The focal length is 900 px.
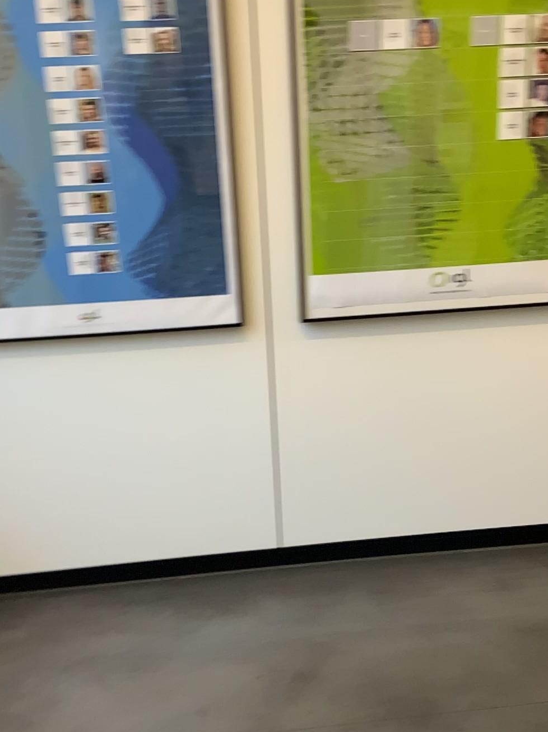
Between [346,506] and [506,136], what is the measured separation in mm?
1254

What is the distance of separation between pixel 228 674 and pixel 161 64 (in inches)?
65.4

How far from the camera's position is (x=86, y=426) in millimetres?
2760

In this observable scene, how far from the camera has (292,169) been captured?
2570 mm

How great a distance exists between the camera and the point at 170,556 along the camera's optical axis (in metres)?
2.94

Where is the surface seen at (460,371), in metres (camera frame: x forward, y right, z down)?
(2.81, 0.59, 0.02)

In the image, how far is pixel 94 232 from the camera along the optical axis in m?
2.56

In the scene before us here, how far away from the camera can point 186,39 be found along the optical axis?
2.42 m

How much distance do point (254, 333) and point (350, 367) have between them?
1.05 ft

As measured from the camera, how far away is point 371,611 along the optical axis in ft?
8.83

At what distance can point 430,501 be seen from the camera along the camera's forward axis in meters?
2.94

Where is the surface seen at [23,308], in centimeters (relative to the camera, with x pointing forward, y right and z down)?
(261, -72, -17)

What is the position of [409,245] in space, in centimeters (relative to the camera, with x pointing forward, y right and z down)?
(265, 40, -36)

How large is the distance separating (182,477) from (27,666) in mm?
709

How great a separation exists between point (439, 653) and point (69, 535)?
47.6 inches

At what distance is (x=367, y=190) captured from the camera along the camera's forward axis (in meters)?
2.59

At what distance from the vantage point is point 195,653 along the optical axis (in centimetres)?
254

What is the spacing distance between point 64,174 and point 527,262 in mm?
1372
